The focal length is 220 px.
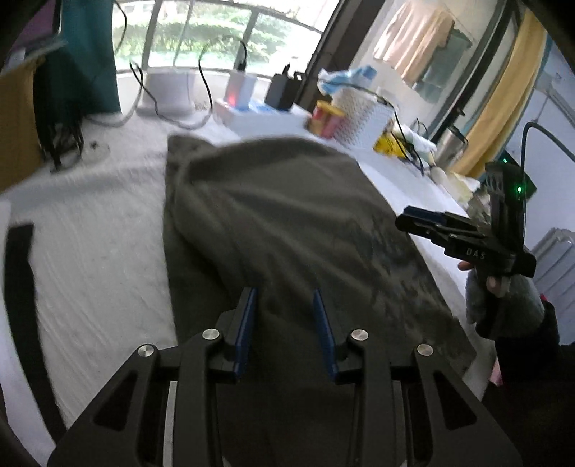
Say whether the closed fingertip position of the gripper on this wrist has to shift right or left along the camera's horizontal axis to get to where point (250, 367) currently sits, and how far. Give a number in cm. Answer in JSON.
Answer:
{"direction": "left", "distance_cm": 1.9}

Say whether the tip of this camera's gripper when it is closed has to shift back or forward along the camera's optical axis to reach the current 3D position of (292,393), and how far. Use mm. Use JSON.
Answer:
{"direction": "back", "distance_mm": 28}

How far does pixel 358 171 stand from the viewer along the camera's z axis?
0.289m

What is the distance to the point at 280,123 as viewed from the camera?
1.157ft

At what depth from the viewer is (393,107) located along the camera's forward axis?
36.9 cm

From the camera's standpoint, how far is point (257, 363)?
0.363 ft

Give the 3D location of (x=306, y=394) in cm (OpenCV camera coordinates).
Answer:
(1.2, 9.2, 10.3)

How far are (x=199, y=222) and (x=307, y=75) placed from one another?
46.1 centimetres

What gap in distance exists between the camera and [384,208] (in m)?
0.251

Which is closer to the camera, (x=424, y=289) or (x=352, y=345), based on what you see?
(x=352, y=345)

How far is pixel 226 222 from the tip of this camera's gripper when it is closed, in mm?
65

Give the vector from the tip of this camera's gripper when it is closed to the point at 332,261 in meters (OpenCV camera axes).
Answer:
(0.039, -0.013, 0.045)

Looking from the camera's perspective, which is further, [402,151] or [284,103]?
[402,151]

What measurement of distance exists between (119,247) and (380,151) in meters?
0.507

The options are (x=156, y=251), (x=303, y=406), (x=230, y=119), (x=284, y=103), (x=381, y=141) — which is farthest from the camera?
(x=381, y=141)

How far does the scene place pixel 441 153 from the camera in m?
0.508

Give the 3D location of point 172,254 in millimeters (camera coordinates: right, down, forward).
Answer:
(-77, 14, 138)

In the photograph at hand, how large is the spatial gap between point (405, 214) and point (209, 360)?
21.7 centimetres

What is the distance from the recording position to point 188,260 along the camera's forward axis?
138 millimetres

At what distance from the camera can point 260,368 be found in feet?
0.357

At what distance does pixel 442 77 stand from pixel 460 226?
5.999 feet

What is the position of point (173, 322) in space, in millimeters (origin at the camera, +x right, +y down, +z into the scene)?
(-68, 53, 116)

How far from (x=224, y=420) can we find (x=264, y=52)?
213.5 cm

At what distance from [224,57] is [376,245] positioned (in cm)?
187.3

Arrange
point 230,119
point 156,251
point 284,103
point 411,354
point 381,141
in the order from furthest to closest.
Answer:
point 381,141
point 284,103
point 230,119
point 156,251
point 411,354

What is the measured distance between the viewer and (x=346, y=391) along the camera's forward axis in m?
0.108

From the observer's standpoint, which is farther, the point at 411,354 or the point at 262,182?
the point at 262,182
